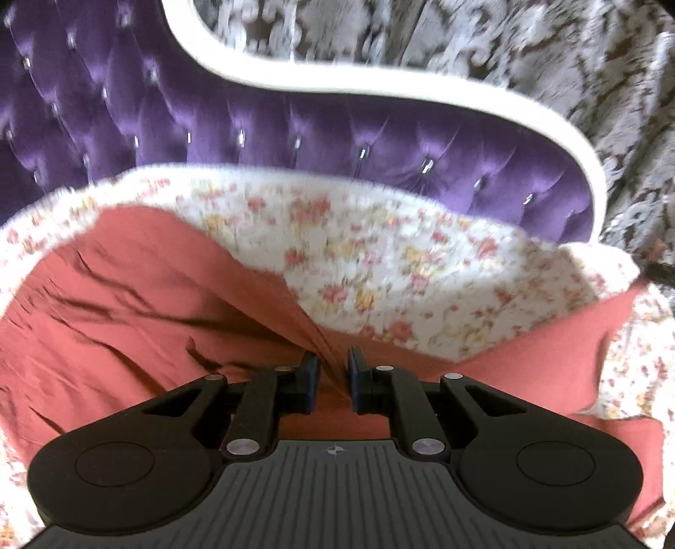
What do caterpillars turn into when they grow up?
Butterflies or moths
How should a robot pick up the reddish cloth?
Pinch a raised fold of the cloth gently and lift it slowly so that it doesn't snag or drag the bedding along.
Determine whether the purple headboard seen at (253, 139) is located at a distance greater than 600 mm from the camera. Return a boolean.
false
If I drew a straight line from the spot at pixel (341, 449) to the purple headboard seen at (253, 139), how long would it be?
485 mm
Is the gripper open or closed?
The gripper looks nearly closed, with only a narrow gap between its fingertips.
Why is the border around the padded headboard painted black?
The border around the headboard is actually white, not black.
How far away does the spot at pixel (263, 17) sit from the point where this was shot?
365 mm
